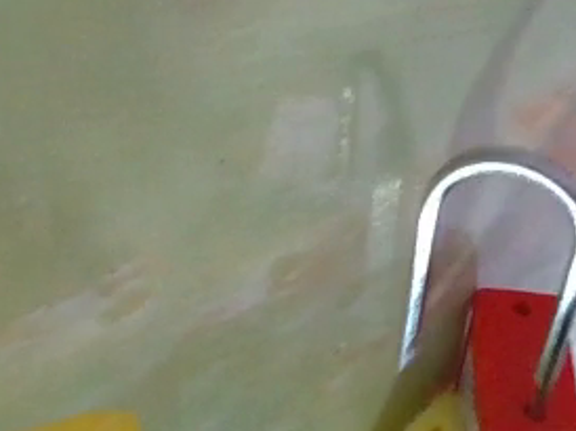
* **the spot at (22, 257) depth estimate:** 0.10 m
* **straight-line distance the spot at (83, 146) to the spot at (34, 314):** 0.02 m
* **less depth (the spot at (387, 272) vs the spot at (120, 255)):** the spot at (120, 255)
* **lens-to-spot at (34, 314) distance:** 0.10 m
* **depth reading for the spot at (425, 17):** 0.12 m
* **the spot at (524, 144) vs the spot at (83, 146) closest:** the spot at (83, 146)
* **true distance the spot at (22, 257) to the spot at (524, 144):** 0.10 m
